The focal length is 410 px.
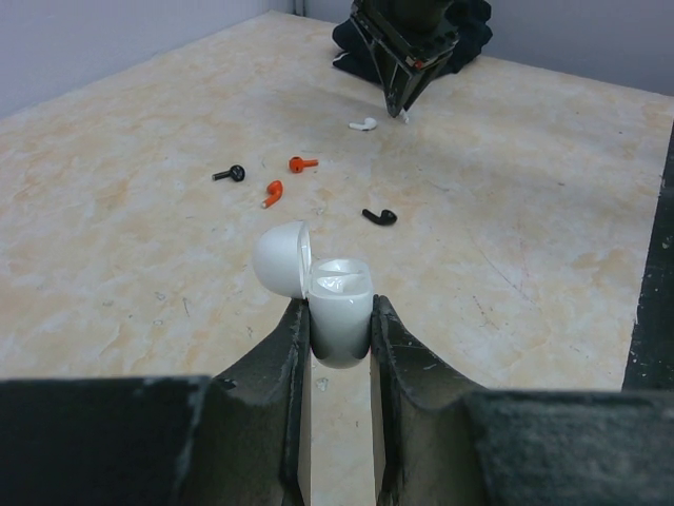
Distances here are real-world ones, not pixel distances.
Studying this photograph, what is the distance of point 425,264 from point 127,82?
0.511 metres

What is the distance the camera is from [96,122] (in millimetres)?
500

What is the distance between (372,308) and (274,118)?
1.411 feet

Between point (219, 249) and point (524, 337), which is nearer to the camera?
point (524, 337)

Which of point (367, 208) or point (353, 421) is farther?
point (367, 208)

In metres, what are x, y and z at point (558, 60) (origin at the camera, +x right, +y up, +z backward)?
(0.345, 0.308, -0.649)

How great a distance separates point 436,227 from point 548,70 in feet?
1.339

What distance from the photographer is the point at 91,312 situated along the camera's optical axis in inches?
11.98

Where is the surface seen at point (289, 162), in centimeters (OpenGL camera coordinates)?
(-5.7, 9.7, -43.8)

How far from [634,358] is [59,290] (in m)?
0.428

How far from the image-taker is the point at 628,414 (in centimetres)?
3.4

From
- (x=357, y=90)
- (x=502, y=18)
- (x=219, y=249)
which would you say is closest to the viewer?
(x=219, y=249)

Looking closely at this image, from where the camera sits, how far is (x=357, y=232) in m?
0.364

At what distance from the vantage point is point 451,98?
54.0 centimetres

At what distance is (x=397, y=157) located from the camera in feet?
1.457

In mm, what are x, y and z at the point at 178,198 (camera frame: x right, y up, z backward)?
(-158, 53, -397)

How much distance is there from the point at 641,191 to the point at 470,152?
0.563 feet

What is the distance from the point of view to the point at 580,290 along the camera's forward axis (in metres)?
0.318

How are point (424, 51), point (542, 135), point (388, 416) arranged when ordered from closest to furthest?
point (388, 416), point (424, 51), point (542, 135)

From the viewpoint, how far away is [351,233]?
0.362m

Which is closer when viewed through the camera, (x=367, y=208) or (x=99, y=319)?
(x=99, y=319)

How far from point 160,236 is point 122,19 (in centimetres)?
42.3

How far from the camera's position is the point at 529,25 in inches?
25.27
